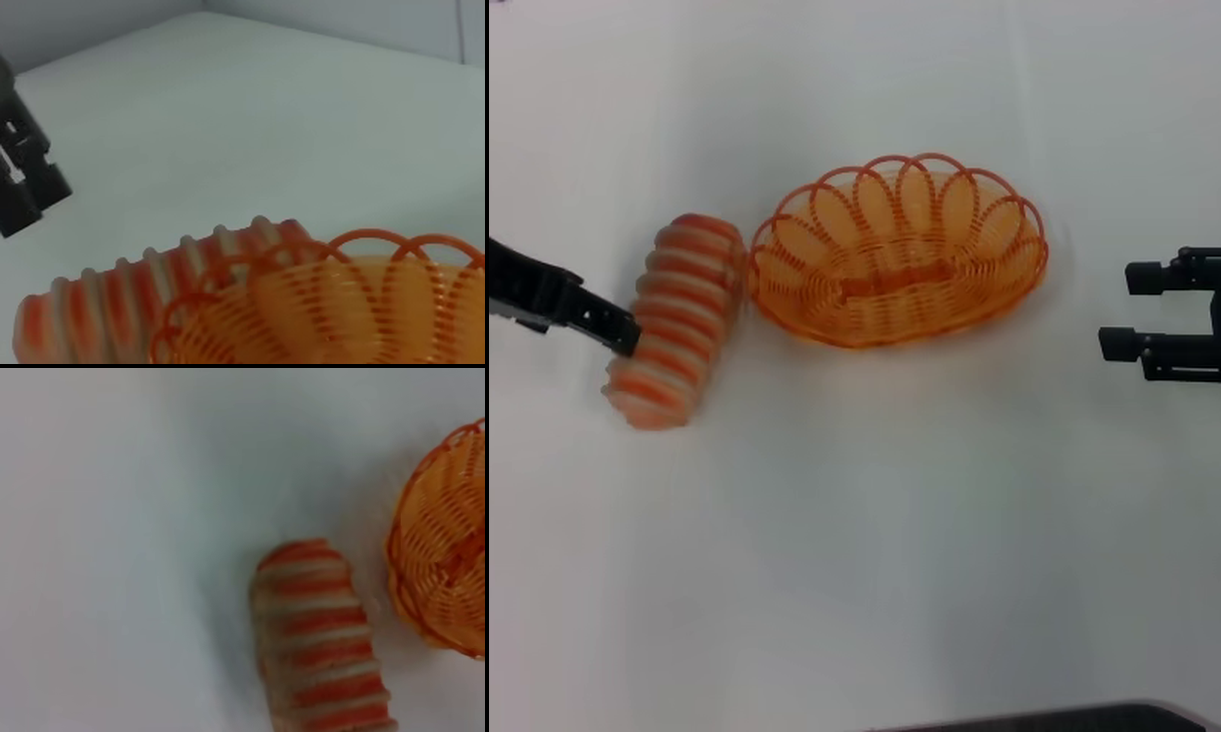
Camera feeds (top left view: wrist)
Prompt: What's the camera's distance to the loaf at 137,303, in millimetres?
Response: 409mm.

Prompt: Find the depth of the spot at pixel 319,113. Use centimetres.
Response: Approximately 68.5cm.

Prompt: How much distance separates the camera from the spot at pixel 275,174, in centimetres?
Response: Maybe 60.1cm.

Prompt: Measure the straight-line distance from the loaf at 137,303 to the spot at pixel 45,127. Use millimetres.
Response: That's roughly 418mm.

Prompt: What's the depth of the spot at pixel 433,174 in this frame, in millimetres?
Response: The camera is 553mm from the spot at pixel 433,174.

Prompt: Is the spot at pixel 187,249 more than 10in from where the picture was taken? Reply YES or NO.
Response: YES.

